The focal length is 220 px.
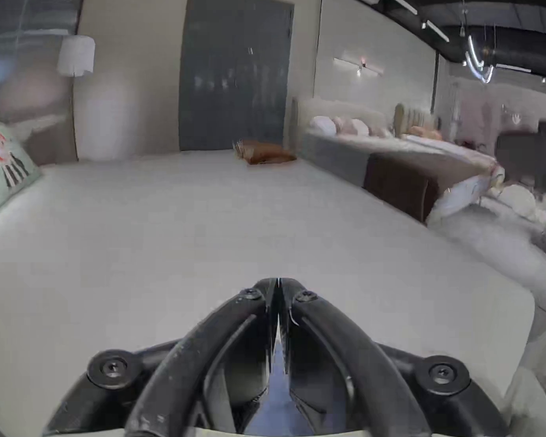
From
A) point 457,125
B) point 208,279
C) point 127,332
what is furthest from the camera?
point 457,125

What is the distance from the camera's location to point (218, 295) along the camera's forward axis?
35.9 centimetres

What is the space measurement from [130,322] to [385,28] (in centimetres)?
487.6

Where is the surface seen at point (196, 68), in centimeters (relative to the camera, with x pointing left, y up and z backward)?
(95.6, 176.5, -217.4)

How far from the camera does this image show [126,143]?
2.24 m

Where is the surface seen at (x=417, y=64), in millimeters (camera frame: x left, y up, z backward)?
(-3125, 3192, -3336)

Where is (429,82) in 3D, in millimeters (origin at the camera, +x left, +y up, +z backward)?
(-3637, 3031, -3663)

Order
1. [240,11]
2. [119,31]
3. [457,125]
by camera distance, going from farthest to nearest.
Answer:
[457,125]
[240,11]
[119,31]

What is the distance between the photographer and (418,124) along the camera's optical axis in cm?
395.6

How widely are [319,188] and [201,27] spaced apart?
8.608ft

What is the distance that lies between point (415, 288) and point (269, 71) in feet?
9.88

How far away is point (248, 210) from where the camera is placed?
63.8 centimetres

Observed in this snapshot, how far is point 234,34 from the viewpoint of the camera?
211.5cm

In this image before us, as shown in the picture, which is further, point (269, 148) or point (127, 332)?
point (269, 148)

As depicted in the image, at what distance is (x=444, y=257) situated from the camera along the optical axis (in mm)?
468

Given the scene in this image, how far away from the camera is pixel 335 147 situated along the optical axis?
2.26m

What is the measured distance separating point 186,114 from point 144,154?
2.367 ft

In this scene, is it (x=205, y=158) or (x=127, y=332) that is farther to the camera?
(x=205, y=158)

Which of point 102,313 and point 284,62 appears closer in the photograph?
point 102,313

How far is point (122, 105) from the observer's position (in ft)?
6.58

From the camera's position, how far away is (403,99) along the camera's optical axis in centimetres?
357.3

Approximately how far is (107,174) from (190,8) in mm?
2456

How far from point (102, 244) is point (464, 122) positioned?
25.096 feet
